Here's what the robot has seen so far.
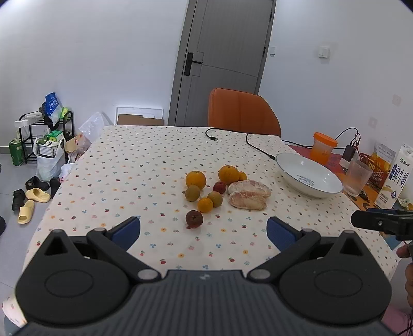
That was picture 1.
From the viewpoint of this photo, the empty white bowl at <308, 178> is 503 mm away.
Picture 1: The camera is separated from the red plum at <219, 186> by 368 mm.
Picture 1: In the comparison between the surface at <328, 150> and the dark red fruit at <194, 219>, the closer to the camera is the dark red fruit at <194, 219>.
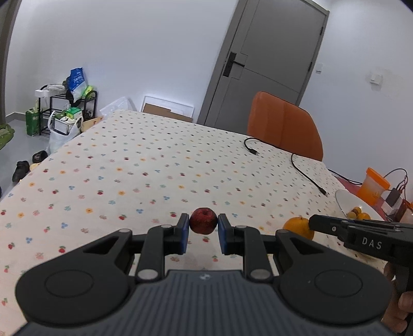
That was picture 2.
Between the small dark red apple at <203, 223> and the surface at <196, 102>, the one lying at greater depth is the surface at <196, 102>.
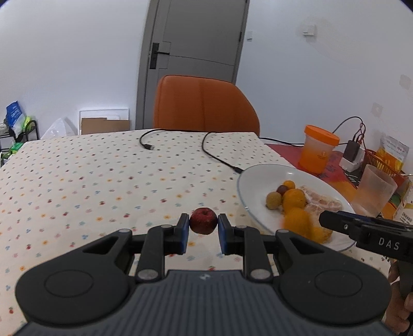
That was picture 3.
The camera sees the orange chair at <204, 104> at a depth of 710 mm.
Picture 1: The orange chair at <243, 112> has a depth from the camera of 936 mm.
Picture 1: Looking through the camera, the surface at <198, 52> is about 1584 mm away.
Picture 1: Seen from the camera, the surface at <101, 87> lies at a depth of 1530 mm.
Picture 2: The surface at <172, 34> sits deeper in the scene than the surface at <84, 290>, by 1290 mm.
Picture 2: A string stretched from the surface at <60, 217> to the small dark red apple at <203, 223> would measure 145 mm.
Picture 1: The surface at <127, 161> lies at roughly 416 mm from the camera.
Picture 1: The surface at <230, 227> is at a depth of 297 mm.
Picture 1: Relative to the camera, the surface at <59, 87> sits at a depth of 1370 mm.
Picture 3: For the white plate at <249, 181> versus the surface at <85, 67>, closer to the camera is the white plate at <249, 181>.
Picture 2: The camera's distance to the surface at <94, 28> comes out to 1187 mm.
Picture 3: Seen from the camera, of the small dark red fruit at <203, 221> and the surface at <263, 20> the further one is the surface at <263, 20>.
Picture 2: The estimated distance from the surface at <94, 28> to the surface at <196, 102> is 1301 mm.
